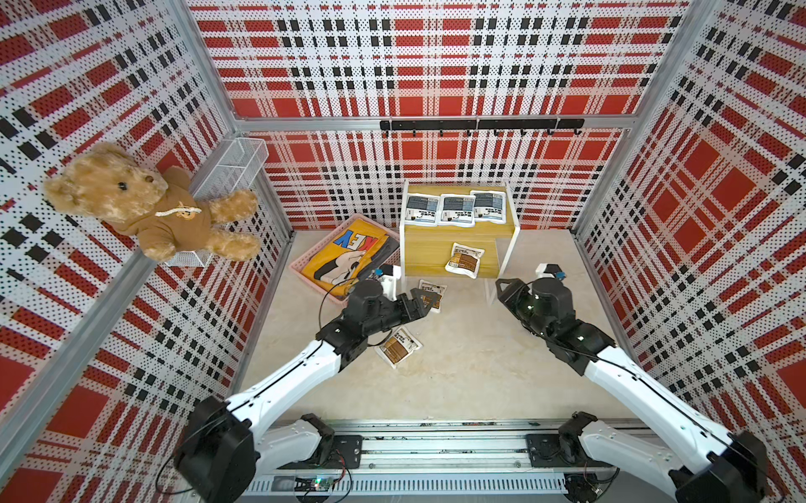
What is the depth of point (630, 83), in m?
0.852
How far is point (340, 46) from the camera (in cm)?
77.7
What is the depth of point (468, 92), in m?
0.870
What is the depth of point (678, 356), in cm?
80.4
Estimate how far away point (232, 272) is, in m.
0.923
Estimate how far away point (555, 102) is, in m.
0.893
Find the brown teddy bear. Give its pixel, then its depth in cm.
(106, 180), 49.1 cm
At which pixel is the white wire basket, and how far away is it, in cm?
(237, 162), 90.0 cm
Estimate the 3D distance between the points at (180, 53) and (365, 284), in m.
0.722
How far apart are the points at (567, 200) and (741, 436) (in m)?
0.915
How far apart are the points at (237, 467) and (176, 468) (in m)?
0.101
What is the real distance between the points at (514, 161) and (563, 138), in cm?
15.9
